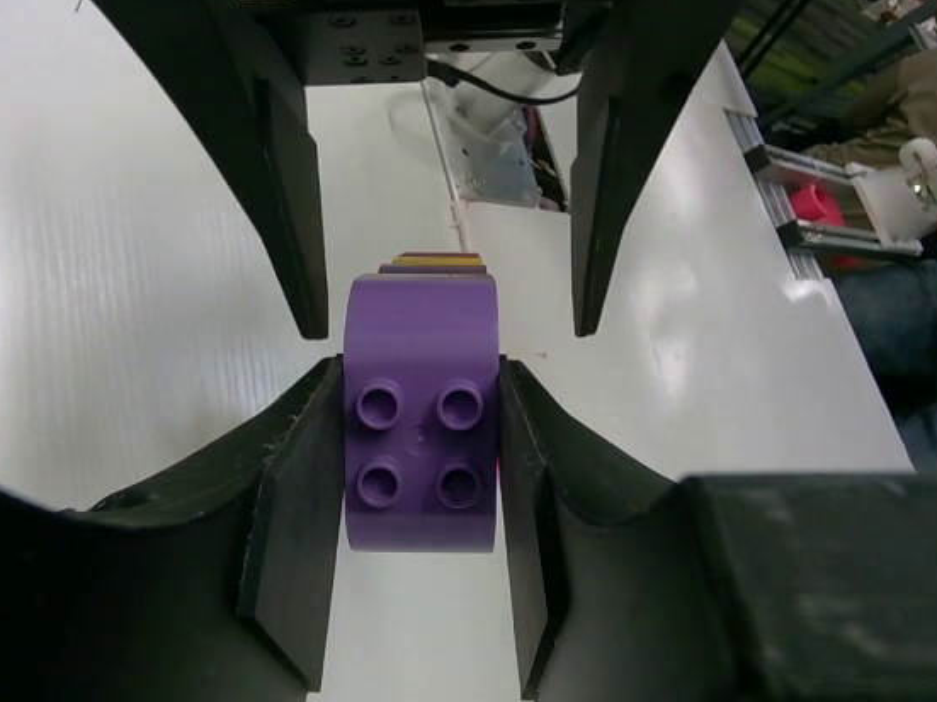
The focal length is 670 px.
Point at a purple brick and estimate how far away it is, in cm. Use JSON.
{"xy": [420, 337], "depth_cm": 13.7}
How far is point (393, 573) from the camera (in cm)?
34.5
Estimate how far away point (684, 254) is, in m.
0.647
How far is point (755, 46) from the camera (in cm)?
295.9
